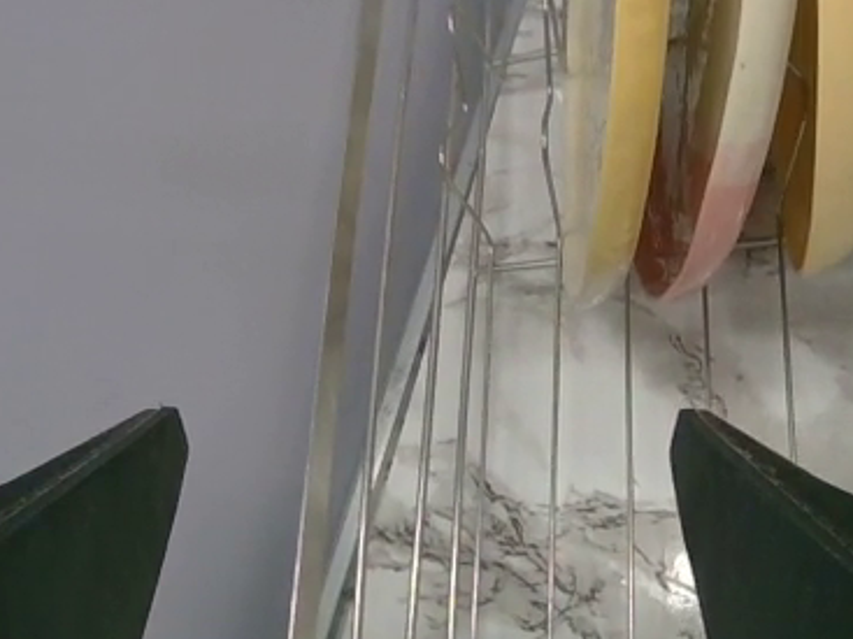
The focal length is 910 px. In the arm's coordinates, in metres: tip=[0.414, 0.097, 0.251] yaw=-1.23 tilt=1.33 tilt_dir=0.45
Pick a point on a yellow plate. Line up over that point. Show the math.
Yellow plate: pixel (847, 87)
Going straight down, the gripper lands at: (690, 603)
Error right in the image ≈ 0.079 m
Error up in the image ≈ 0.094 m
Image right, in the arm's axes = (cos(yaw), sin(yaw)) = (cos(-1.23), sin(-1.23)) = (0.334, -0.942)
Image up, in the arm's axes = (-sin(yaw), cos(yaw)) = (0.942, 0.334)
Move = error right × image right + error up × image up = 0.079 × (0.334, -0.942) + 0.094 × (0.942, 0.334) = (0.115, -0.043) m
Target = tip + move = (0.414, 0.097) + (0.115, -0.043) = (0.529, 0.054) m
Length of the move = √(0.115² + (-0.043)²) = 0.123 m
Lined up to begin with (within 0.02 m)? 0.123 ≥ 0.02, so no
